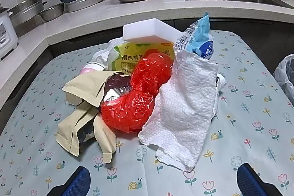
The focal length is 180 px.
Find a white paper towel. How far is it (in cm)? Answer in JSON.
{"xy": [185, 111], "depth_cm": 23.8}
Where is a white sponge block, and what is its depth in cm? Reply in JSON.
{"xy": [150, 32], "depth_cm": 26.2}
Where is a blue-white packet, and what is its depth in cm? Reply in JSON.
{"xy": [201, 39], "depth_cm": 26.6}
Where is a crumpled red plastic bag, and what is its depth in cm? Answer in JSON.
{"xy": [138, 93], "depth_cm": 26.7}
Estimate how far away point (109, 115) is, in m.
0.26
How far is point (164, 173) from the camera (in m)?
0.24
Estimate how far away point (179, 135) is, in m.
0.26
